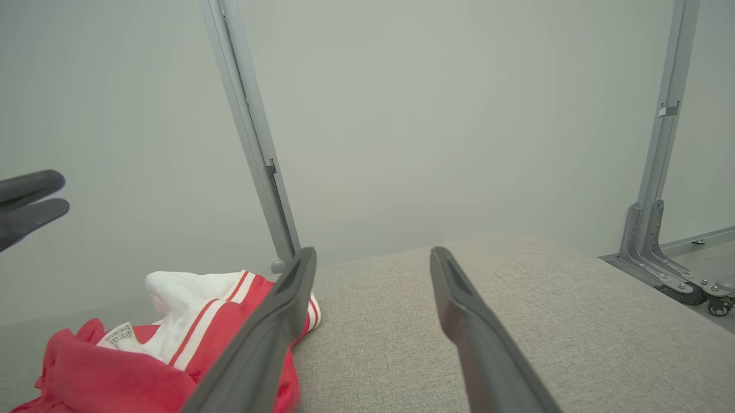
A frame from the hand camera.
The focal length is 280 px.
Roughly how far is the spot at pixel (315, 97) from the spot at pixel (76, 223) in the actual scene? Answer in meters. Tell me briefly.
~0.652 metres

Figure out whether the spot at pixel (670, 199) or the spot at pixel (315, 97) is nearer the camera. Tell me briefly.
Closer: the spot at pixel (315, 97)

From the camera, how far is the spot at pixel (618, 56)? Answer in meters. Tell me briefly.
Somewhere near 0.639 metres.

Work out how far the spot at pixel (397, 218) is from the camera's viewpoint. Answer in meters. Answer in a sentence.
The depth is 0.742 metres.

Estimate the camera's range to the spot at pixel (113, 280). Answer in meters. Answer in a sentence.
It's 0.722 metres away.

